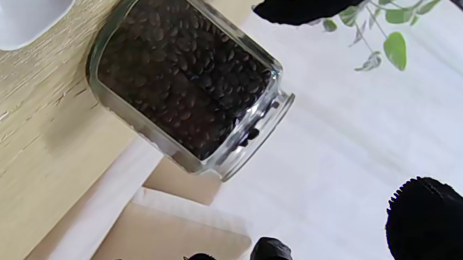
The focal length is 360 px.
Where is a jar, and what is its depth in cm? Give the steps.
Location: (184, 76)
Edges: (108, 16), (264, 141)
Size in the image = √((264 − 108)² + (141 − 16)²) = 200 px
Physical size ≈ 14.1 cm
Distance from the camera = focal length × physical size / size in the image = 360 × 14.1 / 200 = 25.4 cm
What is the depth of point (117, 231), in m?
0.582
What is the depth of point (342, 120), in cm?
78.4
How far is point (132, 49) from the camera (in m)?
0.253
